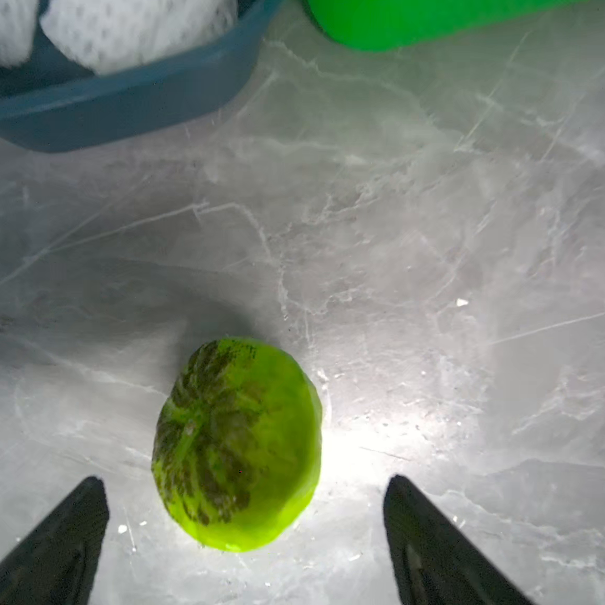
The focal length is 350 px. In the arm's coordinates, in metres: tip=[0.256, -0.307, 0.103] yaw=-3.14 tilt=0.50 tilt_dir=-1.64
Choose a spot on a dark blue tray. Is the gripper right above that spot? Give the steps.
Dark blue tray: pixel (53, 107)
Going straight down, the gripper lands at: (250, 472)
Gap right in the picture ≈ -0.067 m
Gap up in the picture ≈ 0.112 m
Picture right, in the arm's axes = (cos(yaw), sin(yaw)) = (cos(-3.14), sin(-3.14)) = (-1.000, -0.002)
Picture up, in the arm's axes = (-sin(yaw), cos(yaw)) = (0.002, -1.000)
Move = gap right × picture right + gap up × picture up = -0.067 × (-1.000, -0.002) + 0.112 × (0.002, -1.000) = (0.067, -0.112) m
Target = tip + move = (0.256, -0.307) + (0.067, -0.112) = (0.323, -0.419) m
Length of the move = √(0.067² + (-0.112)²) = 0.131 m
Lined up (within 0.02 m)? 0.131 ≥ 0.02, so no
